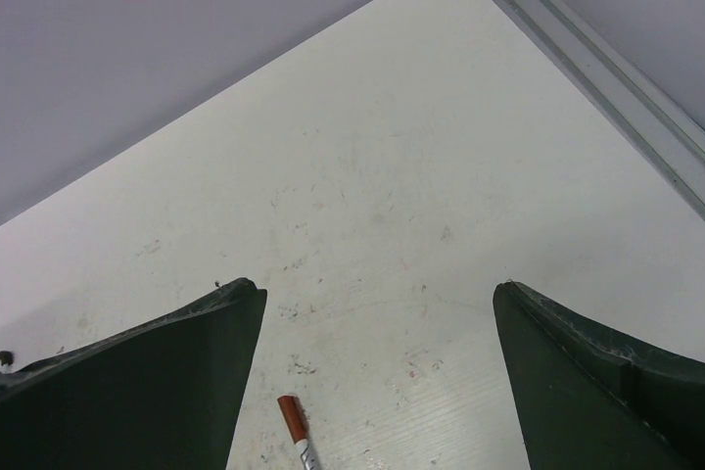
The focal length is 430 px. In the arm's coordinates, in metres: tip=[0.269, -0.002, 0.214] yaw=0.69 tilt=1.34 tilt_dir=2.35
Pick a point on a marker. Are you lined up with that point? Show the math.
Marker: at (289, 406)
Spot straight below the gripper: (475, 372)
Gap right in the picture ~ -0.161 m
Gap up in the picture ~ -0.023 m
Picture right, in the arm's axes = (cos(yaw), sin(yaw)) = (cos(0.69), sin(0.69)) = (0.771, 0.637)
Picture up, in the arm's axes = (-sin(yaw), cos(yaw)) = (-0.637, 0.771)
Move = gap right * picture right + gap up * picture up = -0.161 * (0.771, 0.637) + (-0.023) * (-0.637, 0.771) = (-0.109, -0.120) m
New position = tip + move = (0.269, -0.002) + (-0.109, -0.120) = (0.160, -0.122) m
Distance to move = sqrt((-0.109)**2 + (-0.120)**2) = 0.162 m
Lined up (within 0.02 m)? 0.162 >= 0.02, so no
